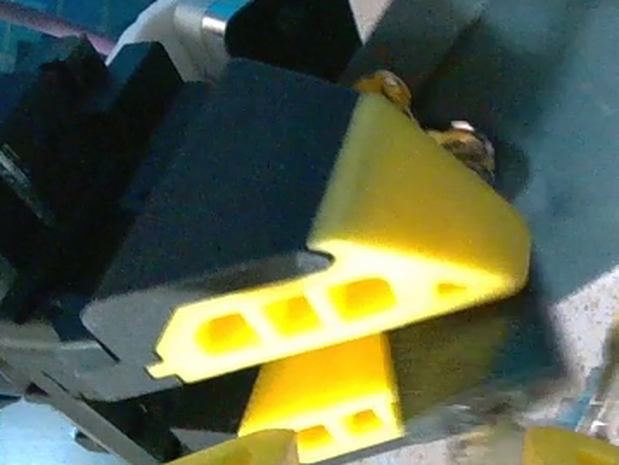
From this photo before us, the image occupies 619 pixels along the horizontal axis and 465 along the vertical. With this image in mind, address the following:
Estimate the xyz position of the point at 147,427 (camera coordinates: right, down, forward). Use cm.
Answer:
(-3.2, 3.9, 14.3)

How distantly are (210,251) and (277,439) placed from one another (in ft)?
0.097

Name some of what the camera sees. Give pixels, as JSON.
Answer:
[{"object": "padlock", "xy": [465, 147]}, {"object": "thin metal key", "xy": [612, 350]}]

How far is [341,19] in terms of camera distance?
0.189 m

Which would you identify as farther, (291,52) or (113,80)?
(291,52)

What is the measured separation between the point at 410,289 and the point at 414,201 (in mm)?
14

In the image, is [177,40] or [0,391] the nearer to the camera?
[0,391]

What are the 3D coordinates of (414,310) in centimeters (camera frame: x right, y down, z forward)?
(1.6, 1.2, 10.6)

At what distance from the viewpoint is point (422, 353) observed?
115 millimetres

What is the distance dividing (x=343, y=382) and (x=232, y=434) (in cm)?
2.6

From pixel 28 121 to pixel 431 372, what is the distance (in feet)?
0.266

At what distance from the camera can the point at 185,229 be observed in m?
0.107

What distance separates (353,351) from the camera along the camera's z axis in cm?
12.3

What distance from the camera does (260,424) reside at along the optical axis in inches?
5.07

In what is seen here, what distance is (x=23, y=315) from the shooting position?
0.414ft

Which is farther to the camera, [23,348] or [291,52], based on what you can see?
[291,52]

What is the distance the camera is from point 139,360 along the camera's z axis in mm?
113

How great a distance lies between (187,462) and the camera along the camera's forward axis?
8.2 cm
